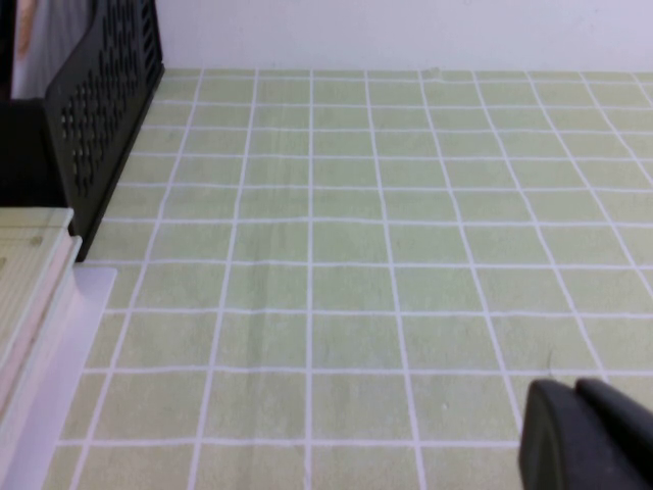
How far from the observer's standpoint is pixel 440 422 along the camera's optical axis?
292 mm

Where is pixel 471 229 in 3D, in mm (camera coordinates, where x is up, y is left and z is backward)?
(15, -100, -401)

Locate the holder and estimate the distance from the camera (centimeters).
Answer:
(102, 113), 38.7 centimeters

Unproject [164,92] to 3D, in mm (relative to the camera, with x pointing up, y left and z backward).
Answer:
(136, 131, -527)

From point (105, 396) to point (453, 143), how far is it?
0.316 metres

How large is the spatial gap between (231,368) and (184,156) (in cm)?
20.1

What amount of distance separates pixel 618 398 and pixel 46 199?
299mm

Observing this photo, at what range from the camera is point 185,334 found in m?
0.323

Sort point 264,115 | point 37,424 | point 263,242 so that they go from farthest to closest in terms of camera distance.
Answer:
point 264,115 → point 263,242 → point 37,424

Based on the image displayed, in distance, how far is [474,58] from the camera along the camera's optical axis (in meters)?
0.562

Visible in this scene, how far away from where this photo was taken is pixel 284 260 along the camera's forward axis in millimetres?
370

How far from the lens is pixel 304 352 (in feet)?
1.044

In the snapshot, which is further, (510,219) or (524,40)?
(524,40)

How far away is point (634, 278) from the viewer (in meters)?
0.373

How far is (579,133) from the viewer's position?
496 mm

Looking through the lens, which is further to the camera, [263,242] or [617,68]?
[617,68]

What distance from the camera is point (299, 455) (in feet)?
0.903

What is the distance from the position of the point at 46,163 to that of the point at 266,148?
7.27 inches
